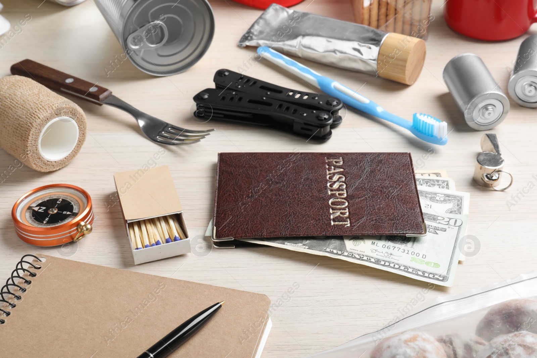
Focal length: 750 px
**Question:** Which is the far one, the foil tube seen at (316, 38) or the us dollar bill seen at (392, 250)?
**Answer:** That would be the foil tube.

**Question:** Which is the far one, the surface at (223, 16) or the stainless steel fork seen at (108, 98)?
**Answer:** That would be the surface at (223, 16).

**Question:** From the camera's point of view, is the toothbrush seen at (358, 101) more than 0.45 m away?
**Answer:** Yep.

